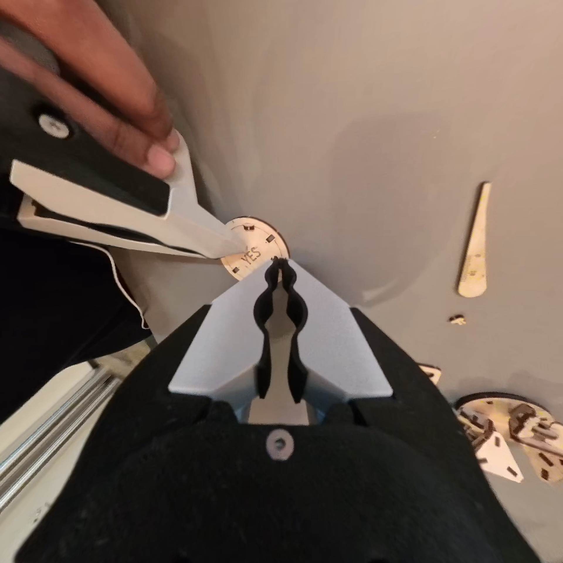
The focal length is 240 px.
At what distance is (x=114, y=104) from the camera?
84 mm

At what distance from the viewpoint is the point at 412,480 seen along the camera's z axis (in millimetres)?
45

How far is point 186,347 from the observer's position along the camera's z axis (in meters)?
0.076

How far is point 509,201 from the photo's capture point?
0.335 feet

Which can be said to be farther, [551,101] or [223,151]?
[223,151]

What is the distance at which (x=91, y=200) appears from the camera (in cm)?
8.2

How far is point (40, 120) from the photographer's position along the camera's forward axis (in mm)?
62

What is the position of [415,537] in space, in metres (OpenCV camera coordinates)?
(0.022, 0.042, 0.039)

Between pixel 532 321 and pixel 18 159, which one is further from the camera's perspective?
pixel 532 321

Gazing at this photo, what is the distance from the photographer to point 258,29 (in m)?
0.097

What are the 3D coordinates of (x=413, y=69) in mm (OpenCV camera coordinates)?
(50, -80, 89)

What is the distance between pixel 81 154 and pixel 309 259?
11.5 cm

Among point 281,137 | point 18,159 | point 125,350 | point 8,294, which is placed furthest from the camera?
point 125,350

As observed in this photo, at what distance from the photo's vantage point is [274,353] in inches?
8.71

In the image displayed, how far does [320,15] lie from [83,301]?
24.6 centimetres

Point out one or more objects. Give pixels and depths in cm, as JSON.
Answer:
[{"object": "round wooden disc", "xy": [262, 243], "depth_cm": 15.4}, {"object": "long wooden stick", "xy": [475, 243], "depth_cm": 11.3}]

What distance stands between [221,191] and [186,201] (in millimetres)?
46

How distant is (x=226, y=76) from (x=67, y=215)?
9.2cm
